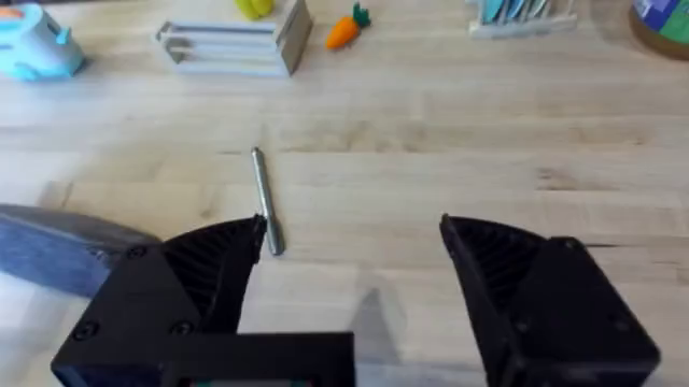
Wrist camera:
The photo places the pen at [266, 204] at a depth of 0.444 meters.
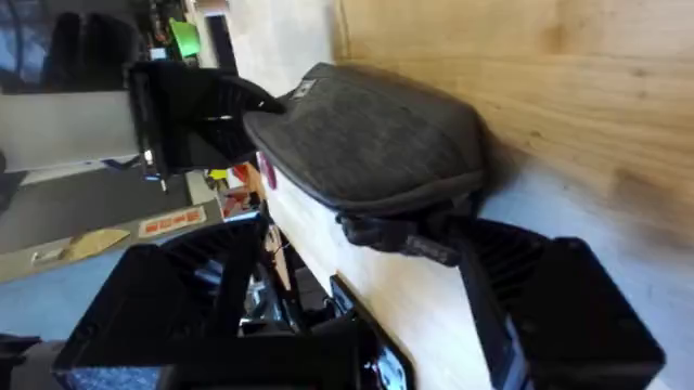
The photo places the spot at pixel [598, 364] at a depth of 0.097 meters.
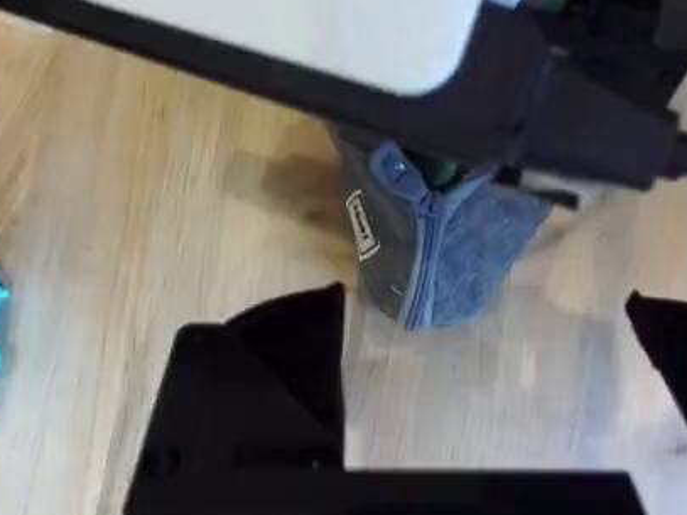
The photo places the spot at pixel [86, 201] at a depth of 0.410 meters.
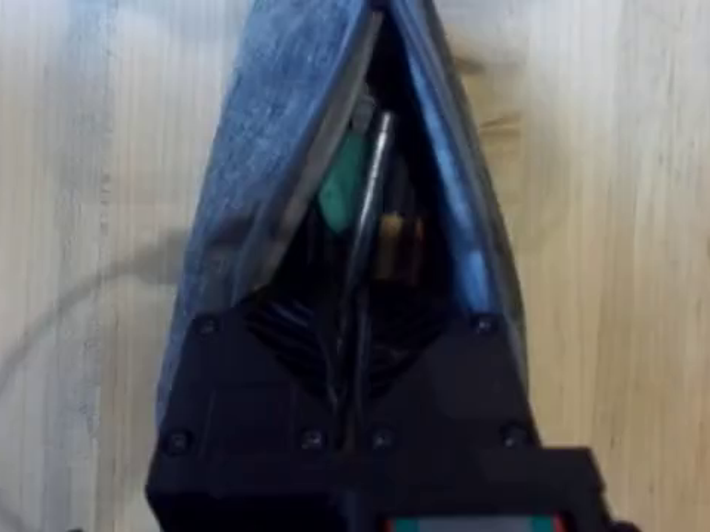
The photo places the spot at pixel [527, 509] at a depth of 0.098 meters.
